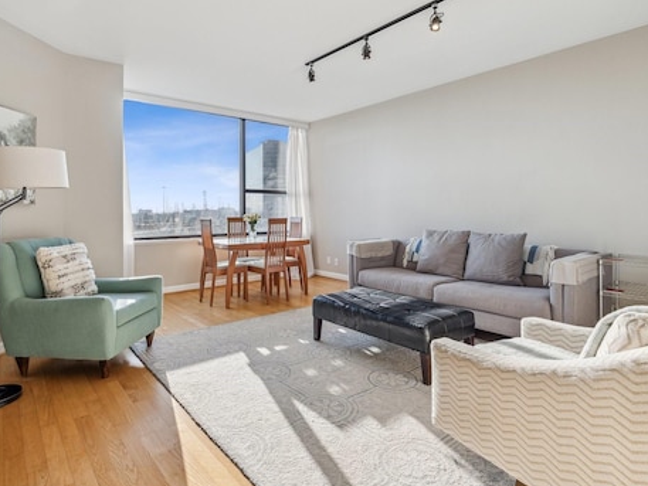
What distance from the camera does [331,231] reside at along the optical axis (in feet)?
20.4

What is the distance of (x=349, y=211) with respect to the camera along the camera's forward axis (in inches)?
231

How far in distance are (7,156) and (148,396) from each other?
1.58 meters

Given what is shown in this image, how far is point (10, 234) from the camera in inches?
116

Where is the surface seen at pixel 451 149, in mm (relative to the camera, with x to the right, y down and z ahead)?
(1491, -1110, 4520)

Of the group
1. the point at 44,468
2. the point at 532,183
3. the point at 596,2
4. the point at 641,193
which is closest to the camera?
the point at 44,468

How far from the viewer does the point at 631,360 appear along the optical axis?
1001 millimetres

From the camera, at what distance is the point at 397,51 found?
3.51 meters

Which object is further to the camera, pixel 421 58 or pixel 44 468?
pixel 421 58

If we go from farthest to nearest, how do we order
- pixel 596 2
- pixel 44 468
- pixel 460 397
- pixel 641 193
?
pixel 641 193 → pixel 596 2 → pixel 44 468 → pixel 460 397

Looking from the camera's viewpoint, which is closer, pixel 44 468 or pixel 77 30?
pixel 44 468

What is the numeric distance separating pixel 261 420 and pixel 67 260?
1869mm

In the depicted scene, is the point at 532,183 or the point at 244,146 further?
the point at 244,146

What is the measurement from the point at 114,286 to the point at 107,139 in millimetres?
1555

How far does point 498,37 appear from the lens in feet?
10.7

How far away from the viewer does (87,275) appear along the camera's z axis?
2.85m

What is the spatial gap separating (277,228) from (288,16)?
2.39 m

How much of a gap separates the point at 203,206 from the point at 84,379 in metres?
3.29

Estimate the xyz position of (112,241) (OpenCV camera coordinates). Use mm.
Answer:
(-2088, -21, 3736)

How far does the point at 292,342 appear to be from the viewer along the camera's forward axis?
3236 mm

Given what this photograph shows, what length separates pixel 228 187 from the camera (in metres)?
5.73

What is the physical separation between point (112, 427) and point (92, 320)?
70cm

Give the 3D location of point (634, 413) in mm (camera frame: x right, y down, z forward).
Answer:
(760, 414, 1000)
